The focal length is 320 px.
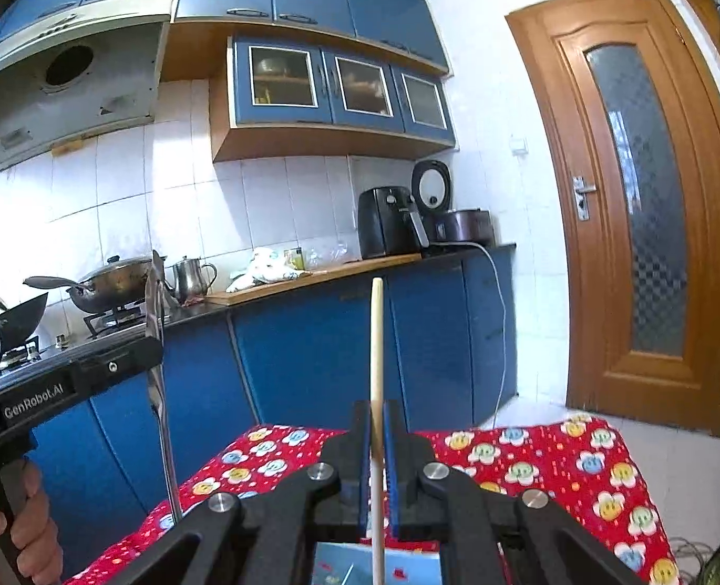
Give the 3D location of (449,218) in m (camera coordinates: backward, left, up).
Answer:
(-1.340, -0.384, 0.327)

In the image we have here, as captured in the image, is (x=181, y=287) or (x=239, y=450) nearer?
(x=239, y=450)

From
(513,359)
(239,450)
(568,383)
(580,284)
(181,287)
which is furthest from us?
(513,359)

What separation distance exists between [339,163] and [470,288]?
0.825 meters

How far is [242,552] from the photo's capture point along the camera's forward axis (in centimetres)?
5.1

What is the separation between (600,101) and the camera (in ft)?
2.767

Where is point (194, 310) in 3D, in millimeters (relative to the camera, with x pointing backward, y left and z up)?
(-700, 395, -35)

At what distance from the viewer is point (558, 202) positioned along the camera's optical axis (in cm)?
114.3

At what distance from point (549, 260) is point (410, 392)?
850 millimetres

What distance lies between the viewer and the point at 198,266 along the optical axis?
1007 mm

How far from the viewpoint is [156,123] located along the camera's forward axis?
95.5 cm

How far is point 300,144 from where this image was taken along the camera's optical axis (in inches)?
46.46

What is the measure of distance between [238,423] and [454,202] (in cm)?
142.4

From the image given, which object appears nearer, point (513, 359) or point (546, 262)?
point (546, 262)

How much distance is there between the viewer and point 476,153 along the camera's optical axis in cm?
141.0

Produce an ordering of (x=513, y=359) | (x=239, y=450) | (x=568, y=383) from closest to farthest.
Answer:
(x=239, y=450), (x=568, y=383), (x=513, y=359)

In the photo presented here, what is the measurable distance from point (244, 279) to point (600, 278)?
1287mm

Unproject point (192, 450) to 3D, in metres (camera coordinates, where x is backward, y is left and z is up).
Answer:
(-0.613, 0.399, -0.356)

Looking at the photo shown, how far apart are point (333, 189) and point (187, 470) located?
1.243 meters

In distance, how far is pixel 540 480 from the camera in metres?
0.263

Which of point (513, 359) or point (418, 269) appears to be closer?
point (418, 269)

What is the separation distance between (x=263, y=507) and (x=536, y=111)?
5.121 feet

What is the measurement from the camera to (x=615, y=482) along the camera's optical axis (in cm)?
21.3
